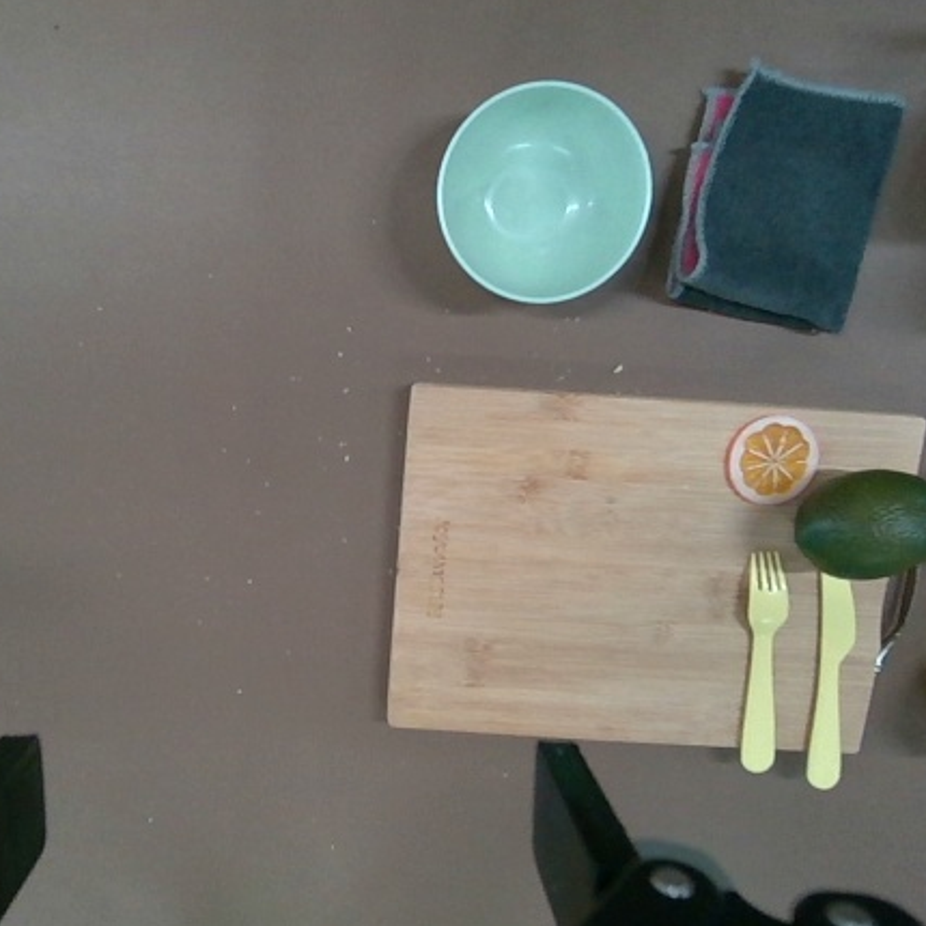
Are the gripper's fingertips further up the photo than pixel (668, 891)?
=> Yes.
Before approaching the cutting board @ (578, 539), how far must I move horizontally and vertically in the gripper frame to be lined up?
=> You'd move 16.1 centimetres right and 3.7 centimetres down.
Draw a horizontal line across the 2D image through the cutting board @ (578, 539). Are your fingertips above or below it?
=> In the 2D image, the fingertips are below the cutting board @ (578, 539).
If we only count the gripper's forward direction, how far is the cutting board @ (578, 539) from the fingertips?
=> Roughly 37.4 centimetres.
